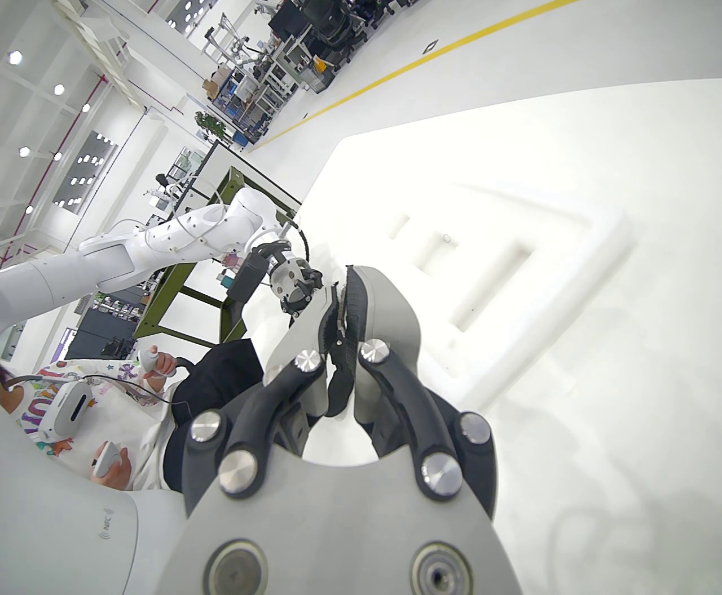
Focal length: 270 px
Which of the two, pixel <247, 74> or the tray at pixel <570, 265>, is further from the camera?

I think pixel <247, 74>.

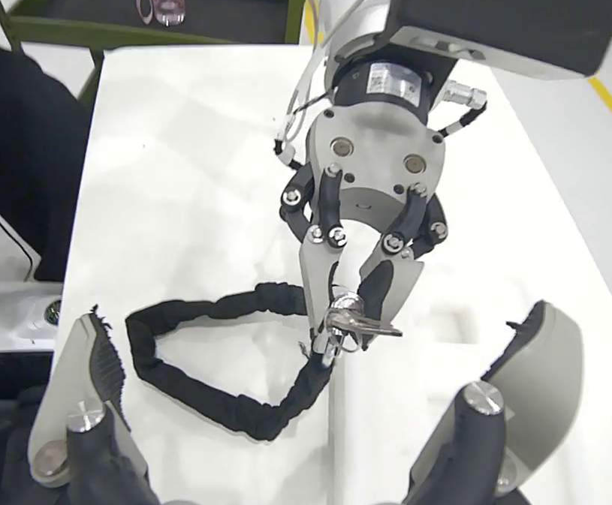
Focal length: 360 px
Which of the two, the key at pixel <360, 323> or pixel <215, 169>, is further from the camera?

I think pixel <215, 169>.

